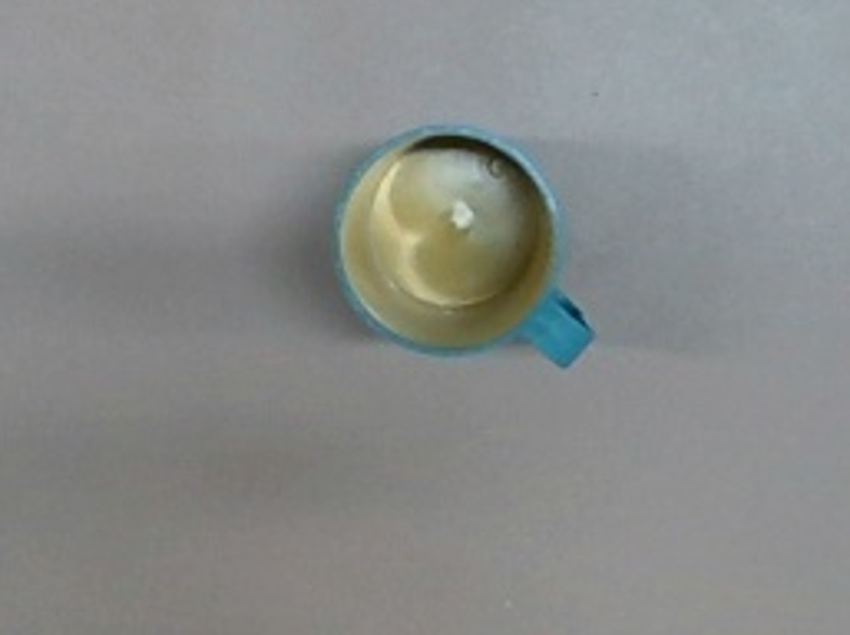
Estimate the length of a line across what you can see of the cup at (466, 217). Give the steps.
Real size ~ 9.1 cm
Edges: (455, 353), (474, 135)
Apparent size = sqrt((474 - 455)**2 + (353 - 135)**2) = 219 px
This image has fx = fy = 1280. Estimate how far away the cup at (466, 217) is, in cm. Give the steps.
Distance = focal length * real size / apparent size = 1280 * 9.1 / 219 = 53.2 cm
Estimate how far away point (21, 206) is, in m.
0.567
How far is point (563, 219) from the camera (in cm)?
54.2
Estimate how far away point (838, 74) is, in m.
0.521
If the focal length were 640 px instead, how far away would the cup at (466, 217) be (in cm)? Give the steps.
Distance = focal length * real size / apparent size = 640 * 9.1 / 219 = 26.6 cm
